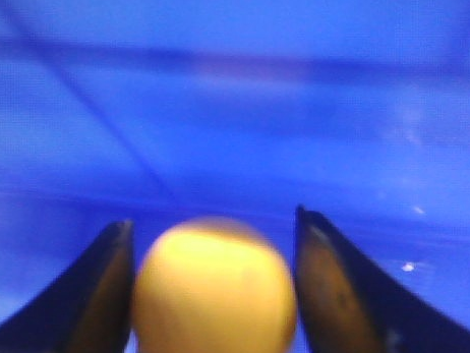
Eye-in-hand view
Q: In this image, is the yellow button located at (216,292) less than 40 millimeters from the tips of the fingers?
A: yes
